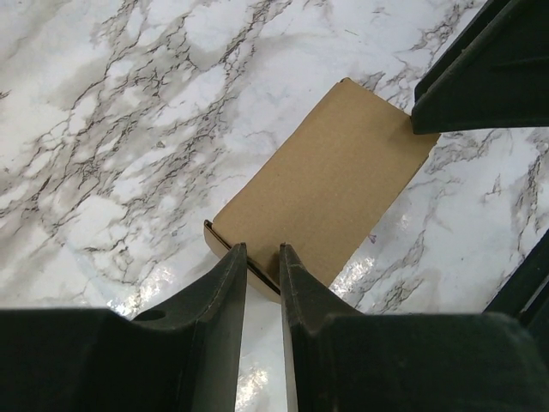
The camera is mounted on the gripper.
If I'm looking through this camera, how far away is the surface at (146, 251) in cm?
24.3 centimeters

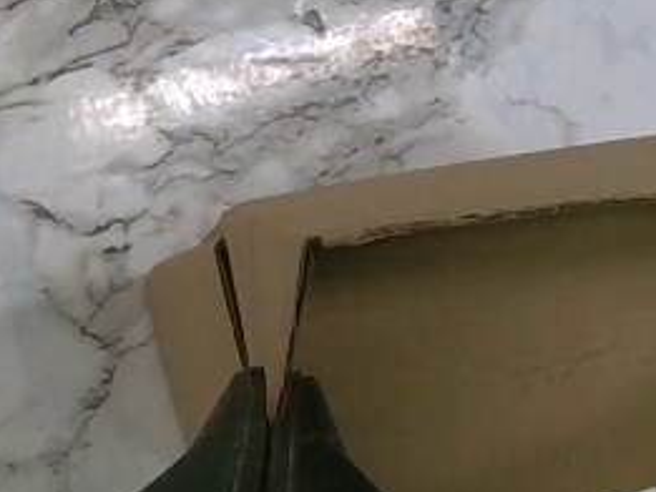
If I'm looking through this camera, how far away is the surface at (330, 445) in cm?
11.3 centimeters

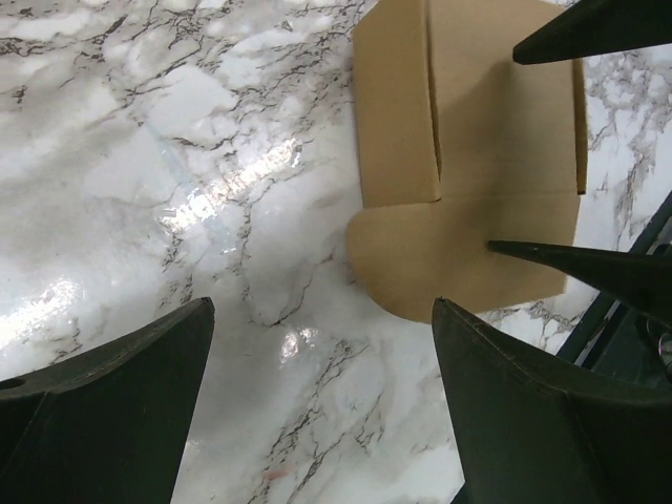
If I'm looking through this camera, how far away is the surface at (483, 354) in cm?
9.9 centimeters

